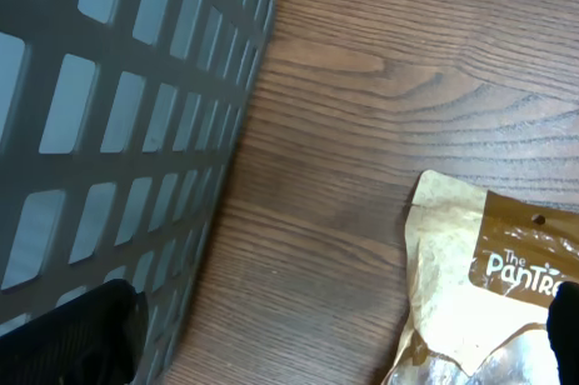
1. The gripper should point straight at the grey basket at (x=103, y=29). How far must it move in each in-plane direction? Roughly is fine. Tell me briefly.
Jog 6 centimetres to the left and 6 centimetres up.
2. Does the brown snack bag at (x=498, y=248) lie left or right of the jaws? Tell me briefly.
The brown snack bag? right.
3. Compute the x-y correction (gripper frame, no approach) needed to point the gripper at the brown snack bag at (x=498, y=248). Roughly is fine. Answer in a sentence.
The gripper should go 10 centimetres to the right and 8 centimetres down.
